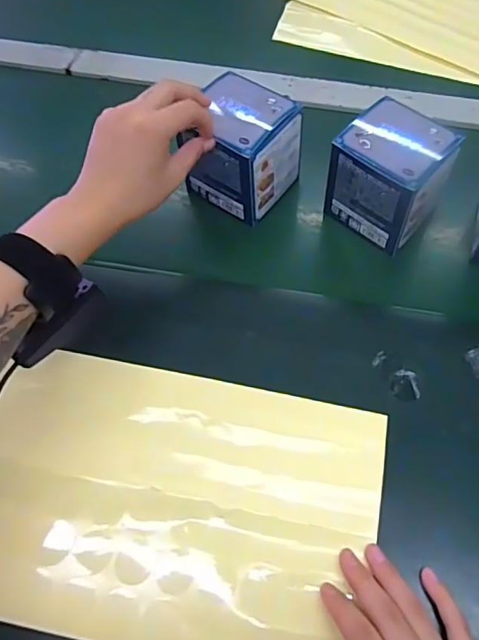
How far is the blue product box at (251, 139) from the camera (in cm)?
45.8
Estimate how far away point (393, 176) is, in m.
0.411
